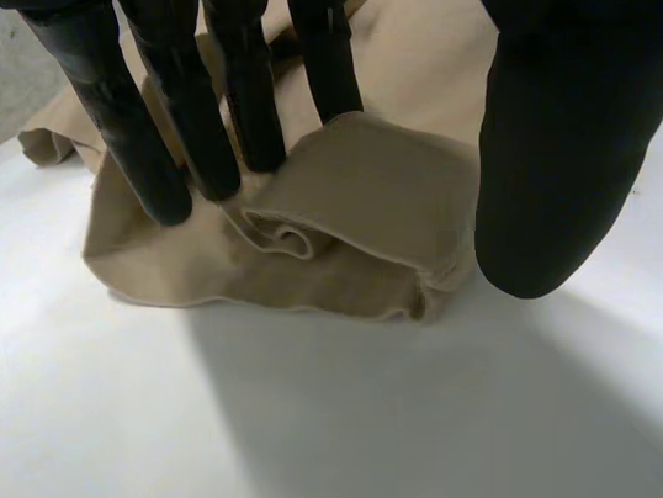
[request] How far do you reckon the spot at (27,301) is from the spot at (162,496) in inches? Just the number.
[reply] 6.0
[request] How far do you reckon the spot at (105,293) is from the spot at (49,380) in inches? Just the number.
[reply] 1.7
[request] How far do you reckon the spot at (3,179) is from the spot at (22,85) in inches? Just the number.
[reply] 9.9
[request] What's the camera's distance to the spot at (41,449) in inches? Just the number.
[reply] 5.8
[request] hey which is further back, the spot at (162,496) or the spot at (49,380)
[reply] spot at (49,380)
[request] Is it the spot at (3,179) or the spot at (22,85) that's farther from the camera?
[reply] spot at (22,85)
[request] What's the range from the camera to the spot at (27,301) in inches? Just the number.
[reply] 8.9
